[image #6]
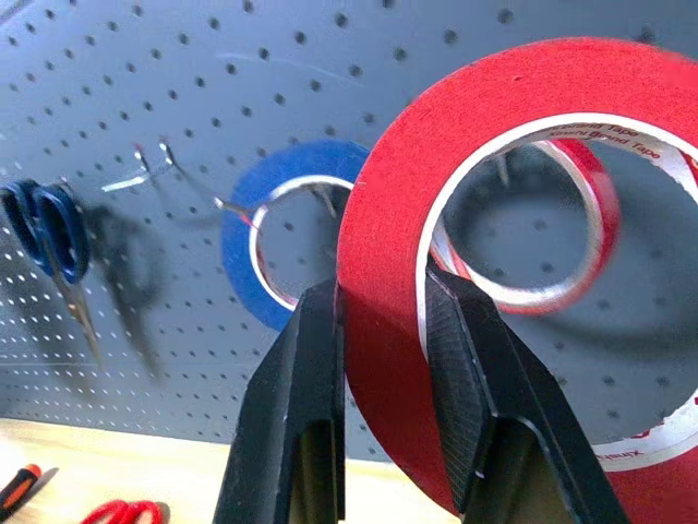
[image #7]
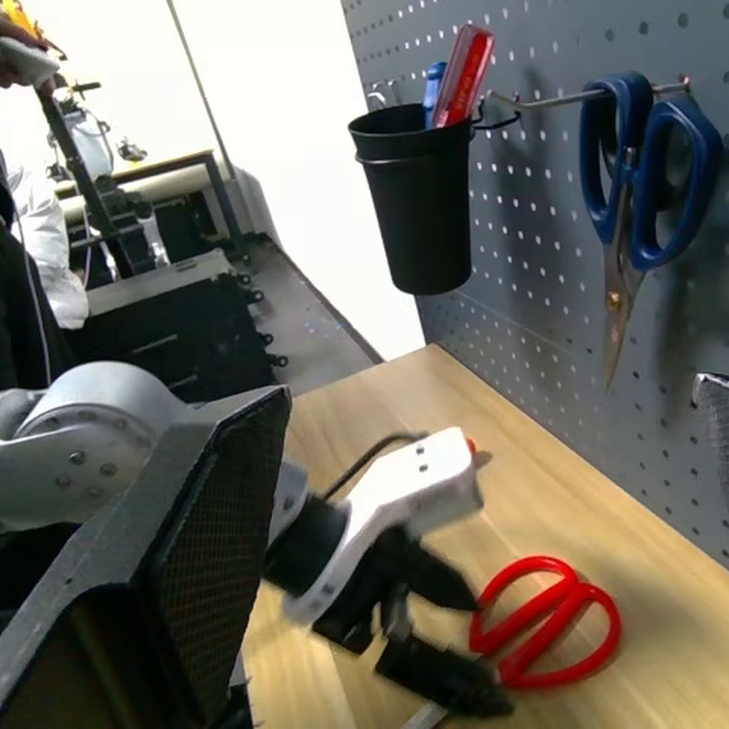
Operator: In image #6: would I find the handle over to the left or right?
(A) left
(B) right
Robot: A
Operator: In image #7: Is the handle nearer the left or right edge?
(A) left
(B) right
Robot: B
